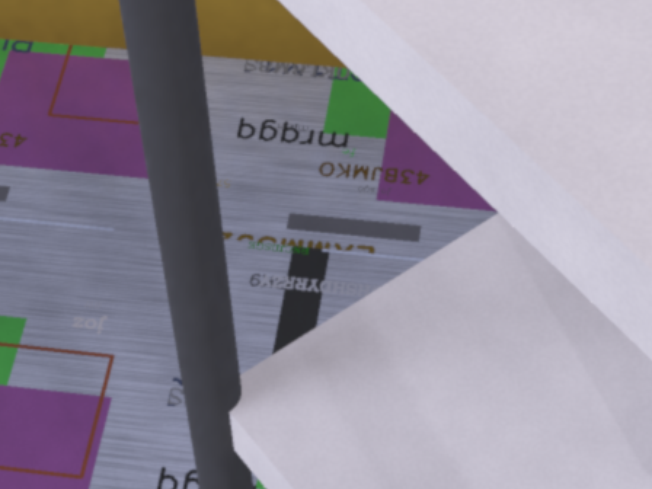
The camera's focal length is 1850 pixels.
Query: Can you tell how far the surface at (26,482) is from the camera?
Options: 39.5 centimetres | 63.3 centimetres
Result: 63.3 centimetres
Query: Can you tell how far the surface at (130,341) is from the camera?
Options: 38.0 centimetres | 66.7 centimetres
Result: 66.7 centimetres
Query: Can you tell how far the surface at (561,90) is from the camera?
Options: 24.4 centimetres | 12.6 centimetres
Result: 24.4 centimetres
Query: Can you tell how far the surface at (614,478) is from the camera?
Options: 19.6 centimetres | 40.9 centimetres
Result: 40.9 centimetres
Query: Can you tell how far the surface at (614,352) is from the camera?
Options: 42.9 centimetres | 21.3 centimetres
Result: 42.9 centimetres
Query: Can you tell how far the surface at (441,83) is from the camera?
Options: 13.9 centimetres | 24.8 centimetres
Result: 24.8 centimetres
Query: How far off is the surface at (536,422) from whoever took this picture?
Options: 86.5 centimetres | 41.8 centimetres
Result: 41.8 centimetres
